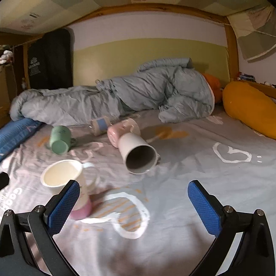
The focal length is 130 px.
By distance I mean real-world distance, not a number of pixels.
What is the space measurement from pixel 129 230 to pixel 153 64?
0.94m

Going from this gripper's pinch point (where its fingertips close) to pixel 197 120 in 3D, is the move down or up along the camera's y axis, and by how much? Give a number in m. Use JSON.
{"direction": "up", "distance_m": 0.132}

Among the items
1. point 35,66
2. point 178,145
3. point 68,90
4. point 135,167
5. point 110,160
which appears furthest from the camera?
point 35,66

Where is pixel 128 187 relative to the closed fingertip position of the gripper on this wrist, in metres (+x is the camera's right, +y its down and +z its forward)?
(-0.017, 0.070, 0.152)

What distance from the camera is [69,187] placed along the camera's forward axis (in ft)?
0.29

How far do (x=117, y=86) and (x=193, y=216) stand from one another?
734 millimetres

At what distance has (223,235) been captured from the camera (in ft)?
0.14

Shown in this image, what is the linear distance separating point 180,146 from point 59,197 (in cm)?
39.1

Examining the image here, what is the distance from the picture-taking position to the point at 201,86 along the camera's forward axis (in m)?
0.72

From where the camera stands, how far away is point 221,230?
4.7 centimetres

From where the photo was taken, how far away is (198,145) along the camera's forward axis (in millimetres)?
404

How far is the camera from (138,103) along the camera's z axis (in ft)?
2.46

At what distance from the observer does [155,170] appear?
0.32 meters

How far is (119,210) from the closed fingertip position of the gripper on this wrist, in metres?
0.14

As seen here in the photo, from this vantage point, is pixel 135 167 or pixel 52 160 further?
pixel 52 160

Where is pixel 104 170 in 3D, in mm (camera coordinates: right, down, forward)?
(-90, 90, 342)

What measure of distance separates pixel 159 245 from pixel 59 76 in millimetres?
1294

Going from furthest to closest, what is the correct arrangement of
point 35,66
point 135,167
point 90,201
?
point 35,66
point 135,167
point 90,201

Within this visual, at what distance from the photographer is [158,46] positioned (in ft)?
2.90

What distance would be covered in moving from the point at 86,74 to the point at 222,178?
3.880ft

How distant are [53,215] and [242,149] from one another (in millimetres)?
499

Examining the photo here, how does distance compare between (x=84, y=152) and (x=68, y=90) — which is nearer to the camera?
(x=84, y=152)

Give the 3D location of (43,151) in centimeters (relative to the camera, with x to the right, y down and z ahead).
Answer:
(-39.9, 5.3, 44.1)

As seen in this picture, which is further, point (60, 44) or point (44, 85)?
point (44, 85)

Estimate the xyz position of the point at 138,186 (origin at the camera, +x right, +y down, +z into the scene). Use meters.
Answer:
(0.000, 0.109, 0.281)

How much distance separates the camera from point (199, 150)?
1.245 feet

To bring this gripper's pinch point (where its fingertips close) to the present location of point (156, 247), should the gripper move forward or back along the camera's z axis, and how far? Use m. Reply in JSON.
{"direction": "forward", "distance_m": 0.024}
